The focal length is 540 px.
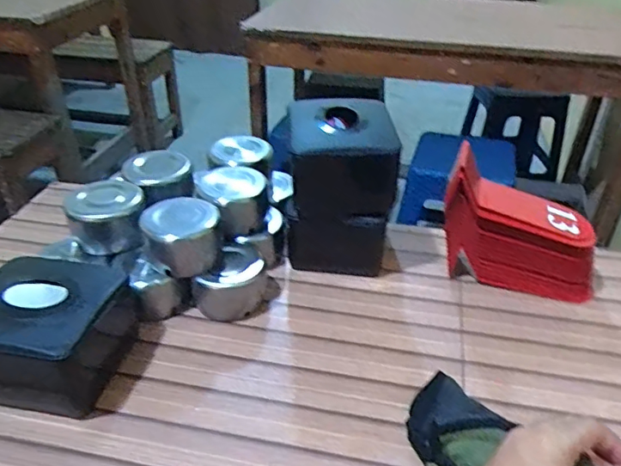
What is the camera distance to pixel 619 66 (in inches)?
54.06

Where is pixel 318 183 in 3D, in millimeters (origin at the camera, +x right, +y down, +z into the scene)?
(9, -54, 587)

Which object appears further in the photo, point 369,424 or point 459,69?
point 459,69

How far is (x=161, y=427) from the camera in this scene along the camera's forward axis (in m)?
0.474

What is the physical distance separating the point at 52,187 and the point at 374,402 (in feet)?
1.947

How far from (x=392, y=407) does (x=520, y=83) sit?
123.1cm

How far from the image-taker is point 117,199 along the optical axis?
0.592 metres

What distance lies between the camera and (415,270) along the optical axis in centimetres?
65.3

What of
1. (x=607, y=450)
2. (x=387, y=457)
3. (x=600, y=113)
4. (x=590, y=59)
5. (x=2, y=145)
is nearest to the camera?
(x=607, y=450)

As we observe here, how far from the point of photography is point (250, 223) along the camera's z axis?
621 millimetres

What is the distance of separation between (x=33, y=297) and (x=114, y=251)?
12.8 centimetres

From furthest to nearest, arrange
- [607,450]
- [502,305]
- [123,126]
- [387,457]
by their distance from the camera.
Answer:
1. [123,126]
2. [502,305]
3. [387,457]
4. [607,450]

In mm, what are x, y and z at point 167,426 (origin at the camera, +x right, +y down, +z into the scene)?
(-126, 171, 476)

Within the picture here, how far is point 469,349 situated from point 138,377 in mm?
328

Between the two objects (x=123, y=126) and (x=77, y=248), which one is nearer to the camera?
(x=77, y=248)

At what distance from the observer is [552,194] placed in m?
1.927

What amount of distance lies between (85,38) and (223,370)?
90.85 inches

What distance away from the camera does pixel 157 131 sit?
8.469 feet

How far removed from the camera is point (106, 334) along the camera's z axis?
0.550m

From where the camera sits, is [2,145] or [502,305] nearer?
[502,305]

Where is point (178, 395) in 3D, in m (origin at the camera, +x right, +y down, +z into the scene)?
(-0.122, 0.150, 0.499)

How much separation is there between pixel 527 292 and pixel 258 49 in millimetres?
1210

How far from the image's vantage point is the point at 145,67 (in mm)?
2294
